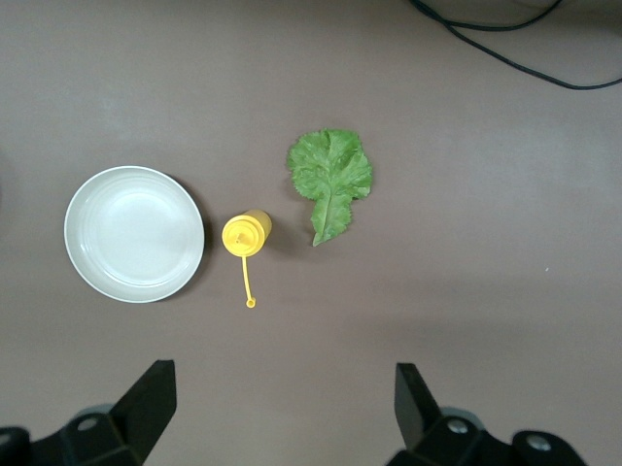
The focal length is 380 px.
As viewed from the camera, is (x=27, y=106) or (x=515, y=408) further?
(x=515, y=408)

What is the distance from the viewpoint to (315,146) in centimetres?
53.7

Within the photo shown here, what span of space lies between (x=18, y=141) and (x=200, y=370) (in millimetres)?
428

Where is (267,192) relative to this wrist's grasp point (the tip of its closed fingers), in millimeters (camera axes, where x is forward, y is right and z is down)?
(388, -57, -122)

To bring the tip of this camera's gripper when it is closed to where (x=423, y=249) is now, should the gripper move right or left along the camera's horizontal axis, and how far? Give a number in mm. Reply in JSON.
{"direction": "right", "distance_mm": 176}

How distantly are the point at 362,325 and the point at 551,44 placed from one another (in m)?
0.493

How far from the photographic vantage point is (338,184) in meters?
0.538

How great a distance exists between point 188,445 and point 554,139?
0.738 meters

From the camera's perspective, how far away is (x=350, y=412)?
1.962 feet

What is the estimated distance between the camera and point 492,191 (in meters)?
0.558

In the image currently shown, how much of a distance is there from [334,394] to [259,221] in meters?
0.317

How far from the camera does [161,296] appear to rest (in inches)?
21.40

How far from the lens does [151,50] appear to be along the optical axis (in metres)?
0.523

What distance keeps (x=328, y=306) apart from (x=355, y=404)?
0.551 feet

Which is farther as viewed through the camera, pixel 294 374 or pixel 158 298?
pixel 294 374

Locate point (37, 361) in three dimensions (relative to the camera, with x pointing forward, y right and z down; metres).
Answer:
(0.576, -0.428, 0.196)

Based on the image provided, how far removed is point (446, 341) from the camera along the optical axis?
1.923 feet

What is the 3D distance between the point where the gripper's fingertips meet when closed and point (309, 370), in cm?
45.1

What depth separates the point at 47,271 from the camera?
55.9 cm

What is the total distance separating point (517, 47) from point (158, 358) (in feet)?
2.314

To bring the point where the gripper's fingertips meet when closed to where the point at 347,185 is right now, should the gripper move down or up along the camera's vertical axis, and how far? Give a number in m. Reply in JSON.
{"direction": "up", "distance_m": 0.130}

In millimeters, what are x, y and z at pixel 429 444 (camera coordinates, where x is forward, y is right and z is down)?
(97, 30, 55)

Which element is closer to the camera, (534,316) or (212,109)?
(212,109)

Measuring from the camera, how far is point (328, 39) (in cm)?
52.6

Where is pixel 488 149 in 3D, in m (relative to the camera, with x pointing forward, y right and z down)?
(0.550, 0.257, -0.125)
